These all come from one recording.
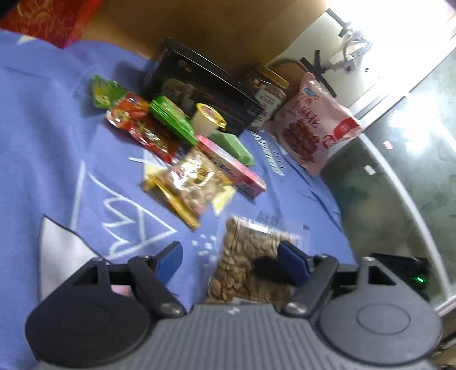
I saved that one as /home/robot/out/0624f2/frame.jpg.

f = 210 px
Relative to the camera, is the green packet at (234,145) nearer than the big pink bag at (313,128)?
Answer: yes
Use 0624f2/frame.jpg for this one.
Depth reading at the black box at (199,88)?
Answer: ~28.8 centimeters
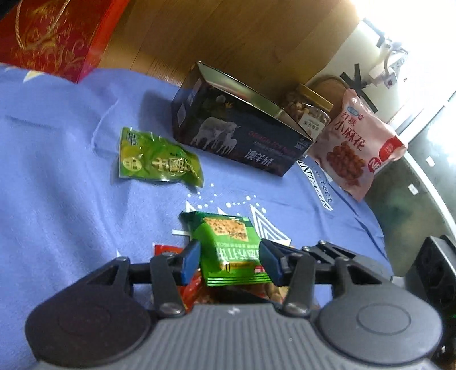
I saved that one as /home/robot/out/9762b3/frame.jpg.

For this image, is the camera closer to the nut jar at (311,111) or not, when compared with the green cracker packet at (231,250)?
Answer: no
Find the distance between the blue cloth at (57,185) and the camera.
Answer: ~11.9 centimeters
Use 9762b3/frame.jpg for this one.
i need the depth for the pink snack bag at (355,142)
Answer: ~46.4 centimeters
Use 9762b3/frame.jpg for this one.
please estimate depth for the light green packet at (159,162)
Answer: ~19.1 centimeters
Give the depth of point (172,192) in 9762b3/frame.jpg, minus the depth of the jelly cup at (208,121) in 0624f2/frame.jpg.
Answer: -7.3 centimeters
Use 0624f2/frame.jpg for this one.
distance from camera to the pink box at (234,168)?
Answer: ~28.1 centimeters
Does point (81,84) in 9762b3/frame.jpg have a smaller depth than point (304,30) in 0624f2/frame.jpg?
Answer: yes
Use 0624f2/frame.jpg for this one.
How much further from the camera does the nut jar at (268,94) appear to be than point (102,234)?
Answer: ~32.5 centimeters
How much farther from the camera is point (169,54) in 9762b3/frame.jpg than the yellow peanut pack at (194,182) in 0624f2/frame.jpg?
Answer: 11.3 centimeters
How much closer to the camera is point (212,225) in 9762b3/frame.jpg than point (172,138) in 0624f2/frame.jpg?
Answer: 8.6 centimeters
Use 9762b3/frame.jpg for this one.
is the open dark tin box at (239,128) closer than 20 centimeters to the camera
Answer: no
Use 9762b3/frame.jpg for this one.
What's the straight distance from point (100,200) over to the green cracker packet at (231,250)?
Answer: ~10.6 centimeters
